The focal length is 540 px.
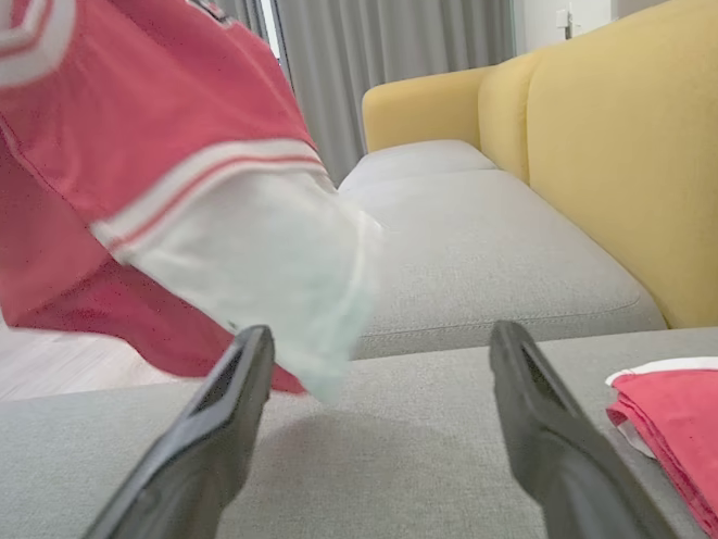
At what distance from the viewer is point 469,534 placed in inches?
10.27

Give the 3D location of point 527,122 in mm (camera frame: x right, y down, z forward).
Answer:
(498, -436, 1596)

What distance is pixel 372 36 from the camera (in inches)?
139.82

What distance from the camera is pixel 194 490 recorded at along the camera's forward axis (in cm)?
7.2

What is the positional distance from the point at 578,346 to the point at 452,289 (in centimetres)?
23.4

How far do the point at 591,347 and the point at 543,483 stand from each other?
411 millimetres

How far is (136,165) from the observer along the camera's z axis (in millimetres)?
241

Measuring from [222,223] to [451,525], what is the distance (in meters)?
0.19

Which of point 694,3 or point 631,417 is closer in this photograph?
point 631,417

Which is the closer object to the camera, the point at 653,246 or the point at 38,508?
the point at 38,508

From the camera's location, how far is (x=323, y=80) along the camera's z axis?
3.66m

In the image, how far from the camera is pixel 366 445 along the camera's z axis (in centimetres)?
34.4

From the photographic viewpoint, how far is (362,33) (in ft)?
11.64

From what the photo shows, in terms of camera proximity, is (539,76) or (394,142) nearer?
(539,76)

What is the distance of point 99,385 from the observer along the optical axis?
4.695 ft

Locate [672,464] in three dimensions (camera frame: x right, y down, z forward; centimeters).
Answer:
(15.9, 9.9, 26.0)

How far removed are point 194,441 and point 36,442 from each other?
431 millimetres

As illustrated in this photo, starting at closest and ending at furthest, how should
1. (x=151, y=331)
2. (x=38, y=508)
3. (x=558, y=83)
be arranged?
(x=151, y=331), (x=38, y=508), (x=558, y=83)

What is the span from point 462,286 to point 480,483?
40.2cm

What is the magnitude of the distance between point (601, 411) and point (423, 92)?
2604 mm

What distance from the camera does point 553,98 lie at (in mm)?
1221

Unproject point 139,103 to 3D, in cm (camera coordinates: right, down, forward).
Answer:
(-9.9, -7.5, 24.7)

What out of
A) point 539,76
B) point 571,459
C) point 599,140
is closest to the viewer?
point 571,459
